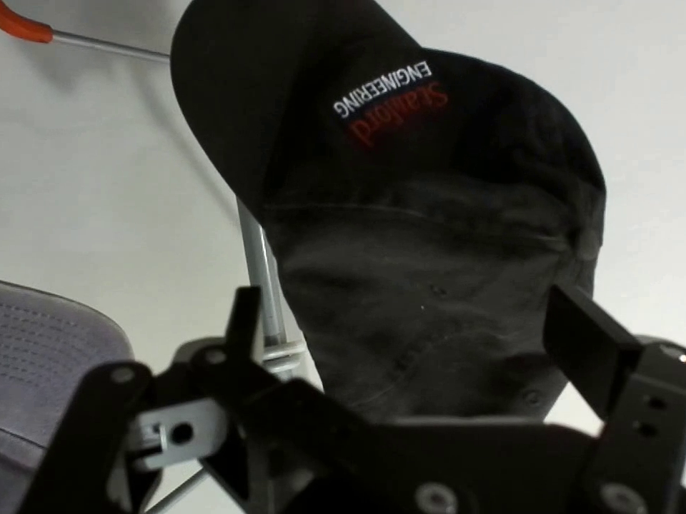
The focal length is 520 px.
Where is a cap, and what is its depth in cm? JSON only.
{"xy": [406, 163], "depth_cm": 23.6}
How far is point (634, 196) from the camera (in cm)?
63.9
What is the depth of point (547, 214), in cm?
21.2
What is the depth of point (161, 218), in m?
0.704
